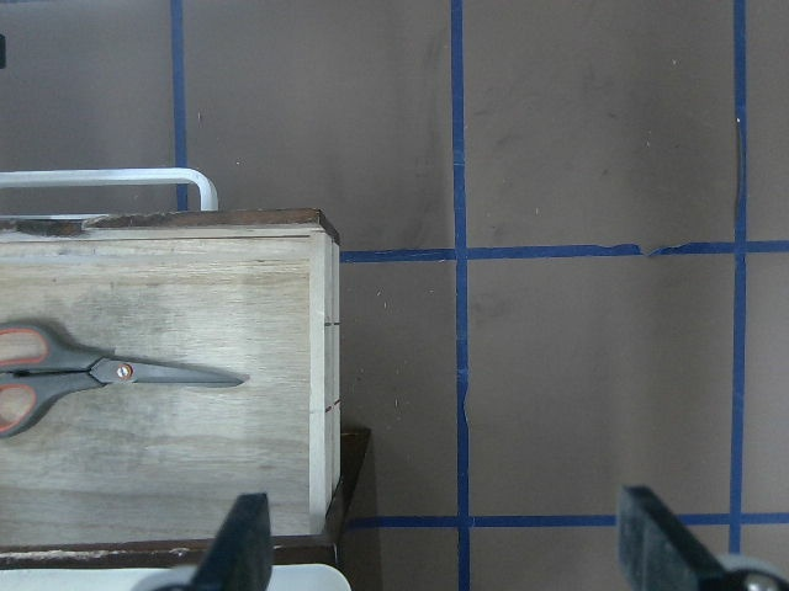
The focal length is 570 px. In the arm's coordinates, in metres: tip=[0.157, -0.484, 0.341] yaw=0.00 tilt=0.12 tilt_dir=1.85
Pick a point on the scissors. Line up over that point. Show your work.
Scissors: at (44, 368)
Going straight down, the gripper lands at: (427, 365)
Gap right in the picture ≈ -0.261 m
Gap up in the picture ≈ 0.016 m
Picture right, in the arm's axes = (cos(yaw), sin(yaw)) = (cos(0.00), sin(0.00)) = (1.000, 0.000)
Picture up, in the arm's axes = (-sin(yaw), cos(yaw)) = (0.000, 1.000)
Move = gap right × picture right + gap up × picture up = -0.261 × (1.000, 0.000) + 0.016 × (0.000, 1.000) = (-0.261, 0.016) m
Target = tip + move = (0.157, -0.484) + (-0.261, 0.016) = (-0.104, -0.468) m
Distance to move = √((-0.261)² + 0.016²) = 0.261 m
Lined up before the move (within 0.02 m)? 0.261 ≥ 0.02, so no
